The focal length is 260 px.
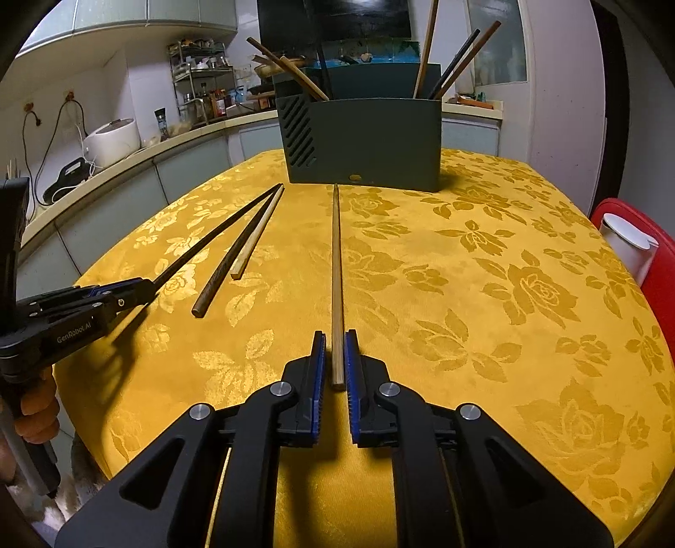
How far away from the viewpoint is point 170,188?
78.9 cm

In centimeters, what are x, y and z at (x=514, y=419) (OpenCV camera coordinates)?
(8.2, 6.5, 8.4)

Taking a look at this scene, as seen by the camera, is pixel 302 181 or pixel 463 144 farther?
pixel 463 144

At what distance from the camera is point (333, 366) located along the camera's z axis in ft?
0.395

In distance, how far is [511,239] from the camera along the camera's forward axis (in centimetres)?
19.6

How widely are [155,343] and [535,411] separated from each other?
22.3cm

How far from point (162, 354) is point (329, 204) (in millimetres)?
218

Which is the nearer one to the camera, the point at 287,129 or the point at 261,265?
the point at 261,265

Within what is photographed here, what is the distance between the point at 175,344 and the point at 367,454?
0.129 meters

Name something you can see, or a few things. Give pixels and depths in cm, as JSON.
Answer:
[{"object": "green holder", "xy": [371, 143], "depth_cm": 27.7}, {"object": "light chopstick", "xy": [336, 278], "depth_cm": 17.5}]

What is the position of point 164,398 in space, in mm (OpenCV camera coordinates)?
(-93, 67, 108)

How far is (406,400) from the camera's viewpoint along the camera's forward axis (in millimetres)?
71

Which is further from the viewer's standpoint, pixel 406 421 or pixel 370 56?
pixel 370 56

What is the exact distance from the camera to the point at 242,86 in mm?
1262

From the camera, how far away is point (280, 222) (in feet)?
0.825

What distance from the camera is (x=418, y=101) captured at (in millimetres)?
222

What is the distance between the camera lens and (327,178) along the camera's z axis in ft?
1.084

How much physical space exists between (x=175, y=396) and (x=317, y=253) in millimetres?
144
